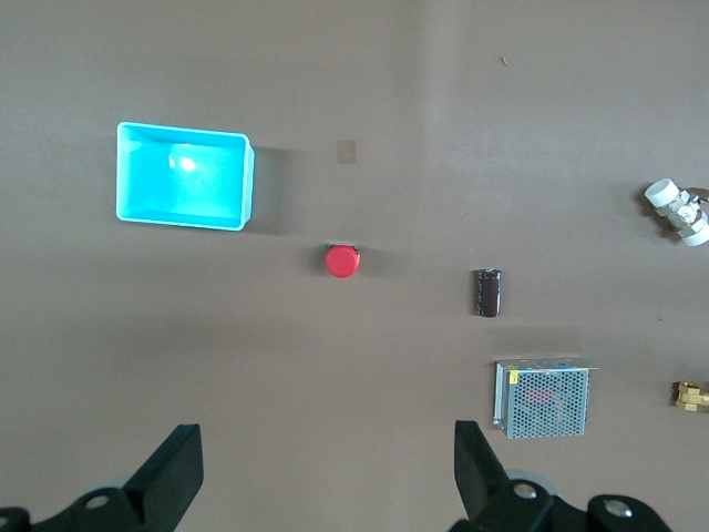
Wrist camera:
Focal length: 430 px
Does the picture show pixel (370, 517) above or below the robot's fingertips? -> below
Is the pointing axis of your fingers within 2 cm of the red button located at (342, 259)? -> no
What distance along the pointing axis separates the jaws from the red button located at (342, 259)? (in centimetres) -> 34.6 cm
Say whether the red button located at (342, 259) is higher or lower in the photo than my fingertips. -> higher
